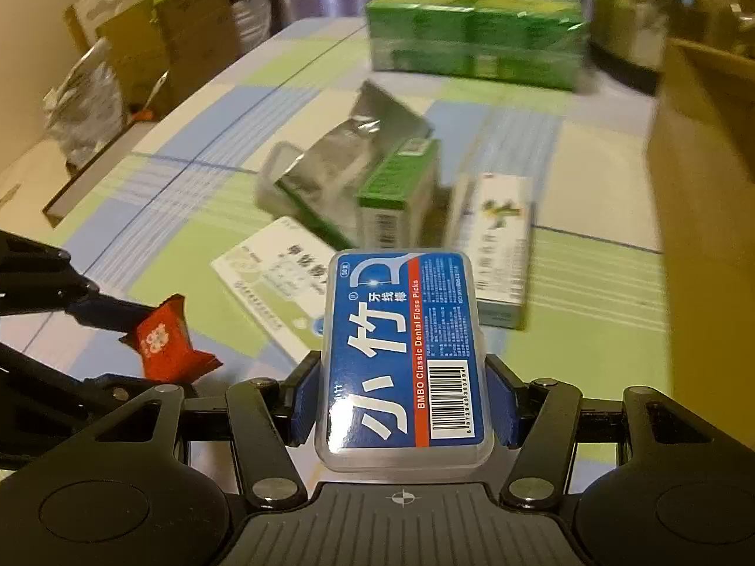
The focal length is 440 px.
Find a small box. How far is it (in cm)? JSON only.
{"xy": [499, 224], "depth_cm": 28.6}
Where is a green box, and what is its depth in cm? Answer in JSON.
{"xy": [528, 36], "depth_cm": 42.2}
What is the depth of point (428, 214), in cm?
30.8
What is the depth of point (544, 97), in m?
0.450
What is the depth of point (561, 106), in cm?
43.5
